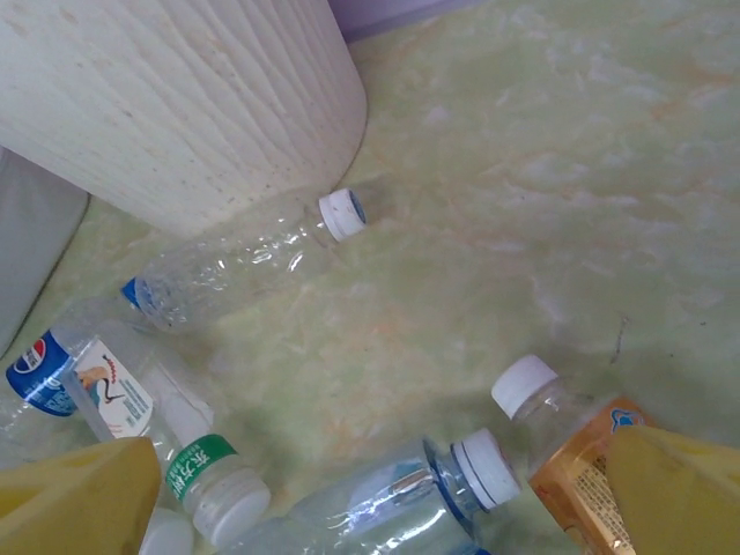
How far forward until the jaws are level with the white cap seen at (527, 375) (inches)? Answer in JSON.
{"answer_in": 3.9}
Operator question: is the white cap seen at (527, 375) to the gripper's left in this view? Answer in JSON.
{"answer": false}
